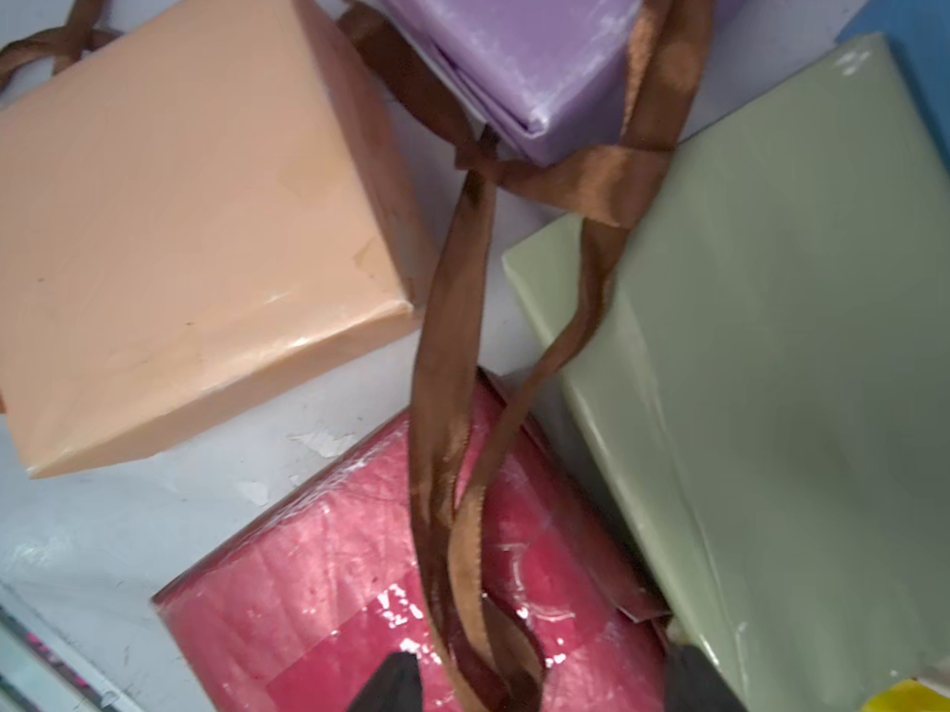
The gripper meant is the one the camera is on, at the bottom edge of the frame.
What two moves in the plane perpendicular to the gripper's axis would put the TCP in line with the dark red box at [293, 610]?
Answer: left 8.1 centimeters, down 5.0 centimeters
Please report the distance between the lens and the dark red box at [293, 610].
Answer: 17.0 centimeters
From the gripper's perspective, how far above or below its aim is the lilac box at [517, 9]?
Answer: up 11.2 centimeters
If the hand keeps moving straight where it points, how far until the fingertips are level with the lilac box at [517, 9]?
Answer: 12.0 centimeters
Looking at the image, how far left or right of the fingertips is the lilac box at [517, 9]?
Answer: left 0.7 centimeters
